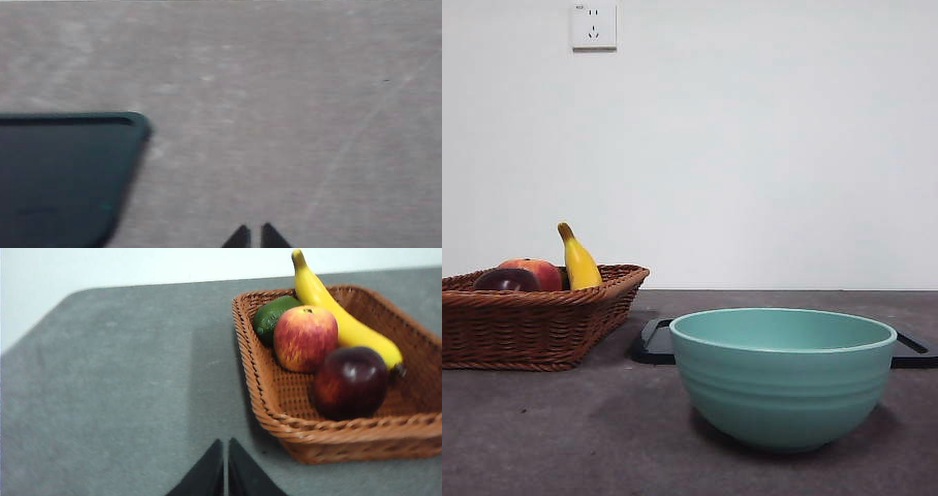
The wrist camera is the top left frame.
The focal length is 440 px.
> Tell me if the dark tray @ (30,190) is further right than the fingers.
no
> Moving forward 200mm along where it's aimed, does the hand stay short of the dark tray @ (30,190)?
no
